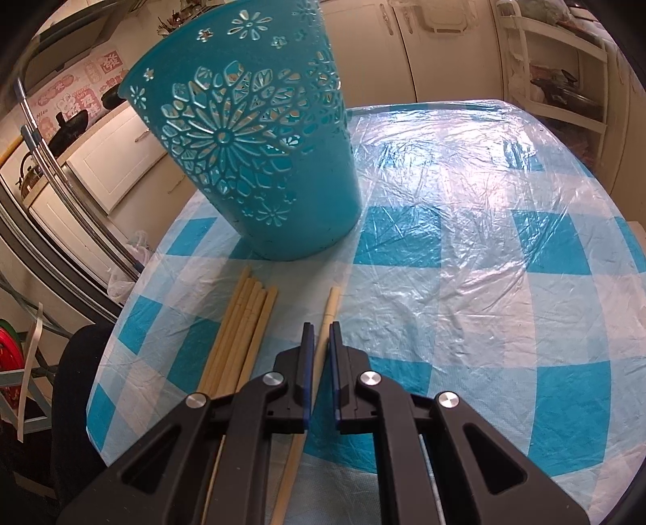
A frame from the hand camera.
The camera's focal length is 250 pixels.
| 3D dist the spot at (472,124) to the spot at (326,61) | 221 mm |
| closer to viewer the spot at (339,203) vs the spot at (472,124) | the spot at (339,203) |
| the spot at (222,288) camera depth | 180 mm |
